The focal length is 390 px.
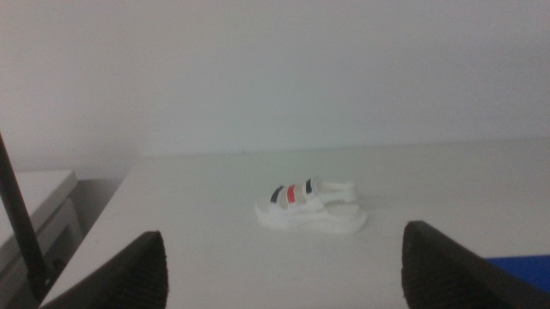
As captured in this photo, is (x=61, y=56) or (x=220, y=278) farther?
(x=61, y=56)

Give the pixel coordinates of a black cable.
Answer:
(21, 224)

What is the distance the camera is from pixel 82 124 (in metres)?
0.63

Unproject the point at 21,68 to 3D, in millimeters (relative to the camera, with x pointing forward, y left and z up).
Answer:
(592, 385, 131)

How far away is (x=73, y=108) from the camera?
623 mm

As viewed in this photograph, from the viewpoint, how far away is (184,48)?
594mm

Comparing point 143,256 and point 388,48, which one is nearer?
point 143,256

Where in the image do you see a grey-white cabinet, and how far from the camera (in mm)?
(39, 214), 519 mm

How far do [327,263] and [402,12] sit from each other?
39.9 centimetres

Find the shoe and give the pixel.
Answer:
[309, 207]

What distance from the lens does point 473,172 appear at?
23.29 inches

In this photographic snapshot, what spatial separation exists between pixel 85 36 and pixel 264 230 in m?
0.40

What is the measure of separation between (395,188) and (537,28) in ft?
1.14

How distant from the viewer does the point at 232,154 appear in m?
0.67

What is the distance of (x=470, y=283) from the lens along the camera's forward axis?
82mm

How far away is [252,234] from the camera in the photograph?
45.2 cm

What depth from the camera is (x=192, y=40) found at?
0.59m

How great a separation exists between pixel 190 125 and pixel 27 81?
0.828 feet

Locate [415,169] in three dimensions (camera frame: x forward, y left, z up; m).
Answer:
(0.604, -0.218, -0.023)

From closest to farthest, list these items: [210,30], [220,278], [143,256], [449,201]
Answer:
[143,256] < [220,278] < [449,201] < [210,30]
